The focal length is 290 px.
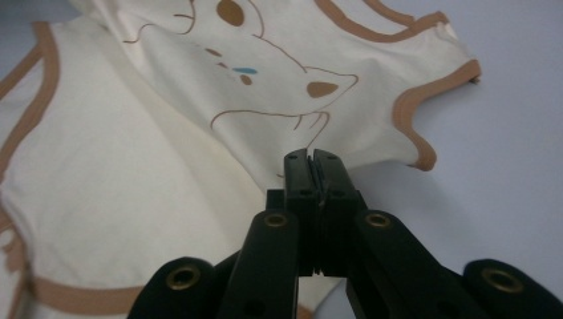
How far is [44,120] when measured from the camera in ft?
0.66

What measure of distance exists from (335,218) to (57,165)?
0.634ft

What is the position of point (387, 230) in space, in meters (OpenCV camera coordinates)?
(0.025, 0.017, 0.067)

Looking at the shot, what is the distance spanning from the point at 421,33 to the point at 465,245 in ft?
0.53

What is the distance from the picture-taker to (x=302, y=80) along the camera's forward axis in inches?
8.19

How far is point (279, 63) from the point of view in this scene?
0.22 metres

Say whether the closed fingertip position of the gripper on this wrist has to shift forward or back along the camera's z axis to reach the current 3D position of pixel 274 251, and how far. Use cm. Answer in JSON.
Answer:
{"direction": "back", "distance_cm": 5.1}

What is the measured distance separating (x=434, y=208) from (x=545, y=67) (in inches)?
6.04

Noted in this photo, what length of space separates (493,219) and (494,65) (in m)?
0.12

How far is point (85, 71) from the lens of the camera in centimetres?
22.1

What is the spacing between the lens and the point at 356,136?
173 millimetres

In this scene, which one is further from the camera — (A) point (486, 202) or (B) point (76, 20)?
(B) point (76, 20)

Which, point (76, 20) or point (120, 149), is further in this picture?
point (76, 20)

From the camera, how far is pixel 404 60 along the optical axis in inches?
8.45

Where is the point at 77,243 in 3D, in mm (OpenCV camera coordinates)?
(-116, 48, 163)

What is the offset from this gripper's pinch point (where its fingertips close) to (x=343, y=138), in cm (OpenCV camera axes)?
(2.8, -1.9, 5.9)

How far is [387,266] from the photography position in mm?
56

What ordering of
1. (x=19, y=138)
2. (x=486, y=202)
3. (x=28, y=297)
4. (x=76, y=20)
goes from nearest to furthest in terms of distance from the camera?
(x=28, y=297) < (x=486, y=202) < (x=19, y=138) < (x=76, y=20)

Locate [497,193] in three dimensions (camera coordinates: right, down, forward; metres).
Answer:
(0.131, 0.021, 0.174)

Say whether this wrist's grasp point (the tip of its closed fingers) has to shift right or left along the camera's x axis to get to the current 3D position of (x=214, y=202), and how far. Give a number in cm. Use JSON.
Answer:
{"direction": "left", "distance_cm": 4.9}

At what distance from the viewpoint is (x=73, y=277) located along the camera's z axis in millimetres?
155

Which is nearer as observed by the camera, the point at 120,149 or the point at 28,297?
the point at 28,297

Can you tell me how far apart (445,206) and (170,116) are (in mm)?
186

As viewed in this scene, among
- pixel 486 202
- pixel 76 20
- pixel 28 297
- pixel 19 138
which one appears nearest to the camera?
pixel 28 297

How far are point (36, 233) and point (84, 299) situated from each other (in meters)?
0.05

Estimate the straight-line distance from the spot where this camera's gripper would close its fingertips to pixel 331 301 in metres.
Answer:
0.08

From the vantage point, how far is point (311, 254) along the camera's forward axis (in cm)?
8.0
